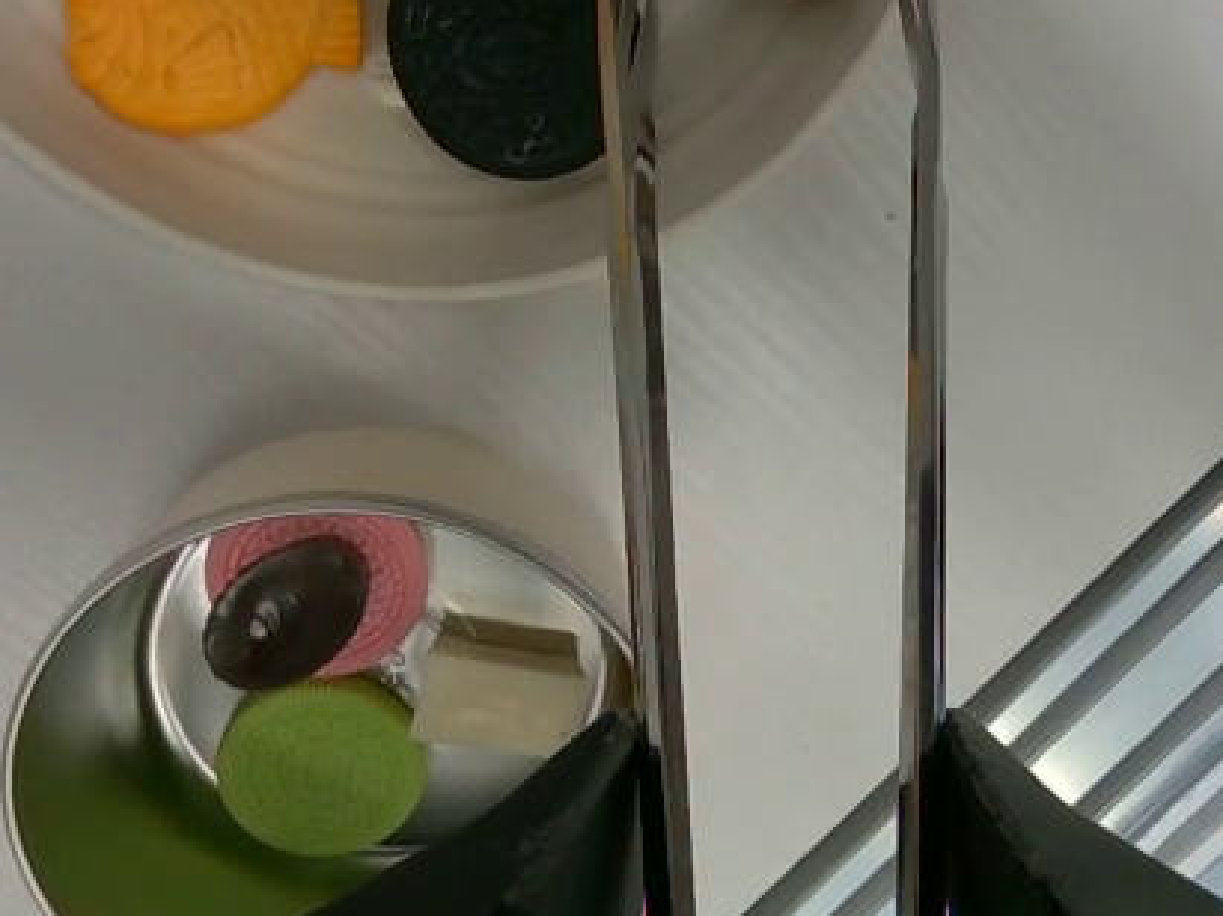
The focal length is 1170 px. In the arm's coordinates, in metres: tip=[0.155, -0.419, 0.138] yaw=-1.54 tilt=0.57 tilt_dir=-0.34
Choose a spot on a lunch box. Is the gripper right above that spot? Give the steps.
Lunch box: at (63, 768)
Going straight down, the gripper lands at: (667, 495)
Error right in the image ≈ -0.119 m
Error up in the image ≈ -0.033 m
Image right, in the arm's axes = (cos(yaw), sin(yaw)) = (cos(-1.54), sin(-1.54)) = (0.031, -1.000)
Image up, in the arm's axes = (-sin(yaw), cos(yaw)) = (1.000, 0.031)
Move = error right · image right + error up · image up = -0.119 · (0.031, -1.000) + (-0.033) · (1.000, 0.031) = (-0.037, 0.118) m
Goal = tip + move = (0.155, -0.419) + (-0.037, 0.118) = (0.118, -0.301) m
Length of the move = √((-0.037)² + 0.118²) = 0.124 m
Lined up (within 0.02 m)? 0.124 ≥ 0.02, so no
